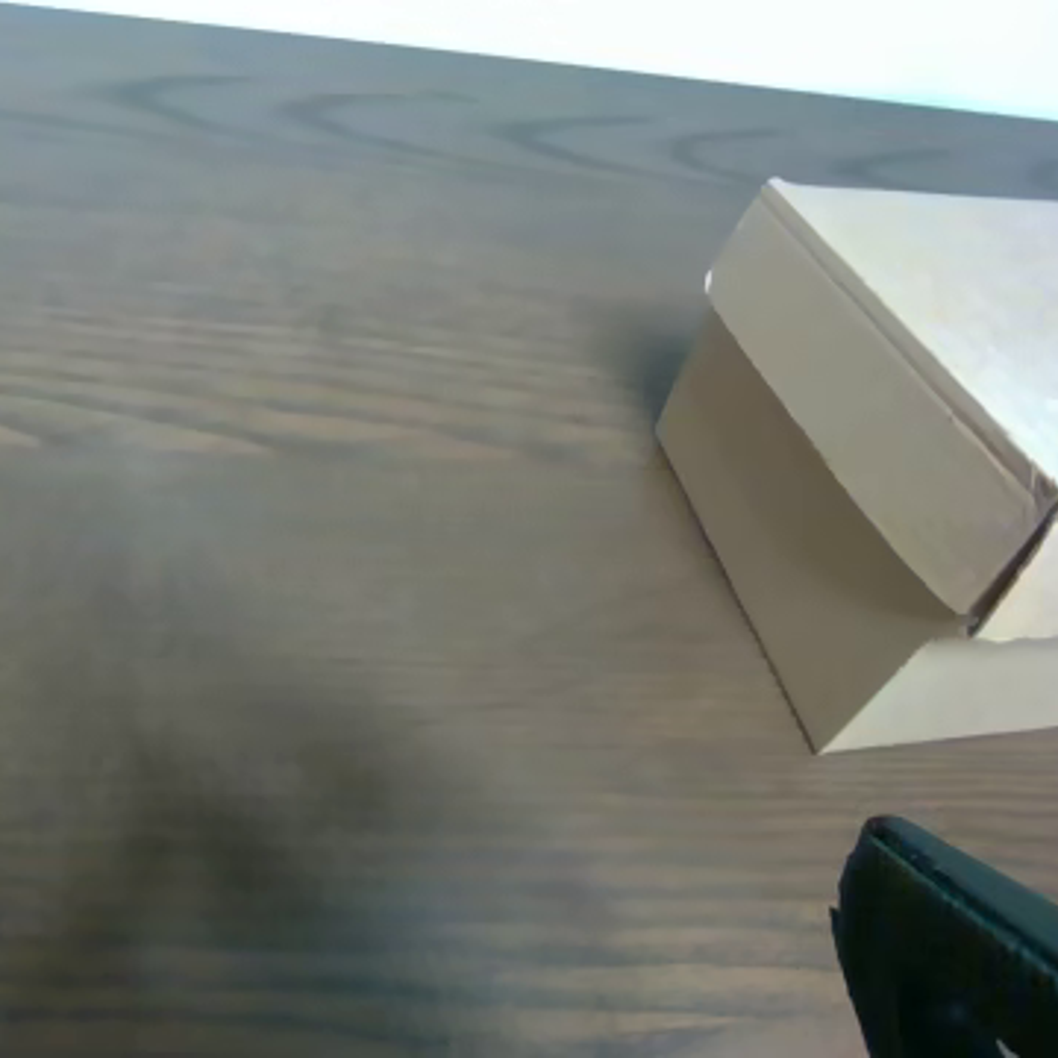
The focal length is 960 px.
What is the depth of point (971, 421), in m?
0.204
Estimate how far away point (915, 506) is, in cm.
21.8
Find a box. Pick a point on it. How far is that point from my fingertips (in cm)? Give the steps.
Where the fingertips would meet: pixel (382, 869), depth ≈ 9.5 cm
Box: pixel (994, 415), depth ≈ 20.2 cm
Ahead = object depth - fingertip depth = 20.2 - 9.5 = 10.7 cm
Right of the fingertips ≈ 13.0 cm
Down from the fingertips ≈ -5.8 cm
Straight-line distance = sqrt(ahead^2 + right^2 + down^2) = sqrt(10.7^2 + 13.0^2 + (-5.8)^2) = 17.8 cm
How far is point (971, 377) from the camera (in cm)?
21.2
